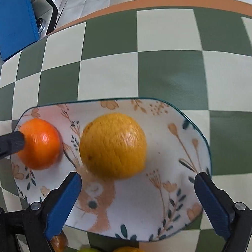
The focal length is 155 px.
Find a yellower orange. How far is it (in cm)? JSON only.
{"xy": [113, 145], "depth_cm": 11.3}
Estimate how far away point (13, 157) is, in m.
0.18
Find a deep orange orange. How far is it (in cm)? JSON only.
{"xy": [41, 147], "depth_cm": 14.3}
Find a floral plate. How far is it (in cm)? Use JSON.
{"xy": [163, 136], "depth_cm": 15.7}
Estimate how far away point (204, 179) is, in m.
0.10
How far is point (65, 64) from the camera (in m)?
0.19
